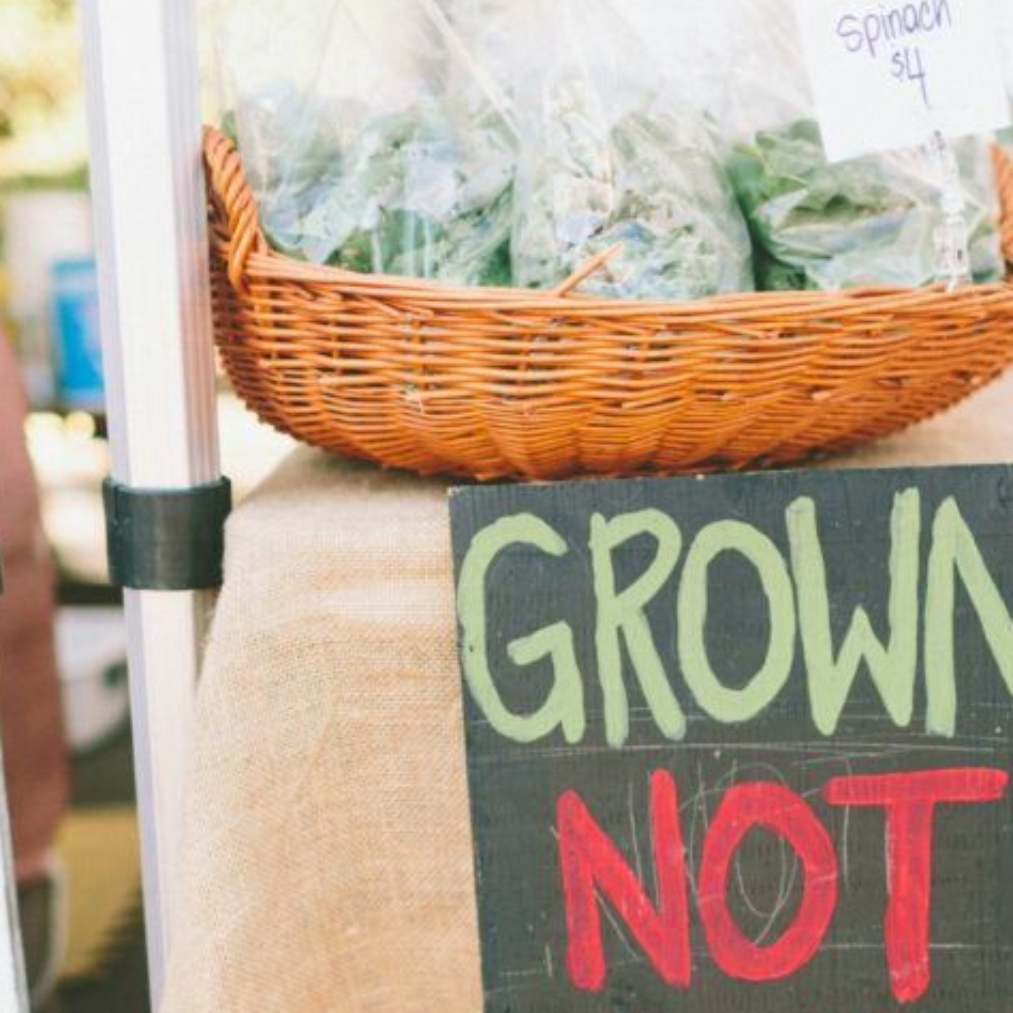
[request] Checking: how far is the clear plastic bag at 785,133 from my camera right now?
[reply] 211 centimeters.
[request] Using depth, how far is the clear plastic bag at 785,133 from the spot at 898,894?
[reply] 47 centimeters.
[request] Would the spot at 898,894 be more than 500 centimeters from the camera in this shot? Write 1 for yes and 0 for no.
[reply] 0
